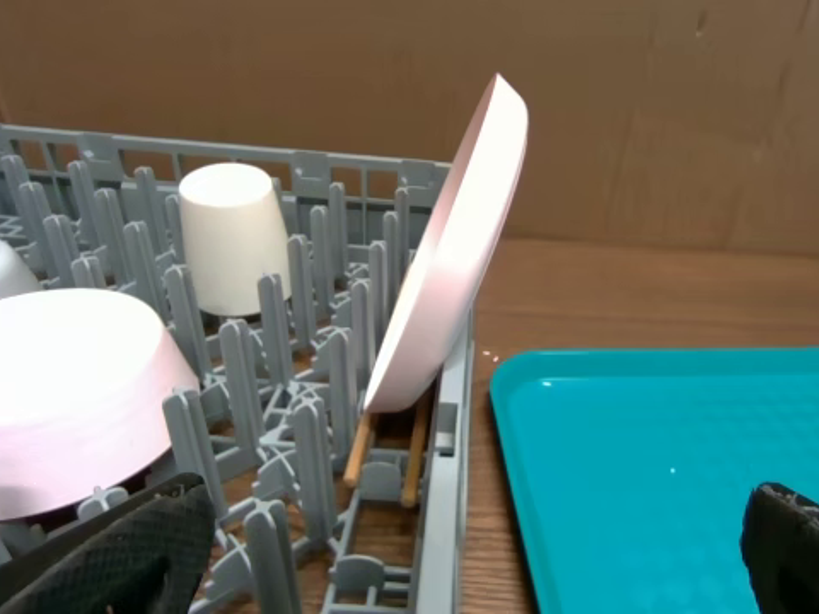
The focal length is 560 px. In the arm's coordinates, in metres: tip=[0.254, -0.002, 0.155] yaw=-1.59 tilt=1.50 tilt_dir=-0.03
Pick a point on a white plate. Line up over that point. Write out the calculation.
White plate: pixel (453, 256)
Spot straight below the gripper: below the image
Offset right in the image ≈ -0.008 m
Offset up in the image ≈ 0.128 m
Image right, in the arm's axes = (cos(yaw), sin(yaw)) = (cos(-1.59), sin(-1.59)) = (-0.019, -1.000)
Image up, in the arm's axes = (-sin(yaw), cos(yaw)) = (1.000, -0.019)
Move = offset right × image right + offset up × image up = -0.008 × (-0.019, -1.000) + 0.128 × (1.000, -0.019) = (0.128, 0.006) m
Goal = tip + move = (0.254, -0.002) + (0.128, 0.006) = (0.382, 0.004) m
Length of the move = √(0.128² + 0.006²) = 0.128 m
Lined up before the move (within 0.02 m)? 0.128 ≥ 0.02, so no
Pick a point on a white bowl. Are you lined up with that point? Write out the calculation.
White bowl: pixel (36, 393)
Spot straight below the gripper: below the image
Offset right in the image ≈ -0.163 m
Offset up in the image ≈ 0.099 m
Image right, in the arm's axes = (cos(yaw), sin(yaw)) = (cos(-1.59), sin(-1.59)) = (-0.019, -1.000)
Image up, in the arm's axes = (-sin(yaw), cos(yaw)) = (1.000, -0.019)
Move = offset right × image right + offset up × image up = -0.163 × (-0.019, -1.000) + 0.099 × (1.000, -0.019) = (0.102, 0.161) m
Goal = tip + move = (0.254, -0.002) + (0.102, 0.161) = (0.356, 0.159) m
Length of the move = √(0.102² + 0.161²) = 0.191 m
Lined up (within 0.02 m)? 0.191 ≥ 0.02, so no
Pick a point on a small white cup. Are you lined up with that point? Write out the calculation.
Small white cup: pixel (234, 231)
Spot straight below the gripper: below the image
Offset right in the image ≈ -0.149 m
Offset up in the image ≈ 0.261 m
Image right, in the arm's axes = (cos(yaw), sin(yaw)) = (cos(-1.59), sin(-1.59)) = (-0.019, -1.000)
Image up, in the arm's axes = (-sin(yaw), cos(yaw)) = (1.000, -0.019)
Move = offset right × image right + offset up × image up = -0.149 × (-0.019, -1.000) + 0.261 × (1.000, -0.019) = (0.264, 0.144) m
Goal = tip + move = (0.254, -0.002) + (0.264, 0.144) = (0.518, 0.142) m
Length of the move = √(0.264² + 0.144²) = 0.301 m
Lined up (within 0.02 m)? 0.301 ≥ 0.02, so no
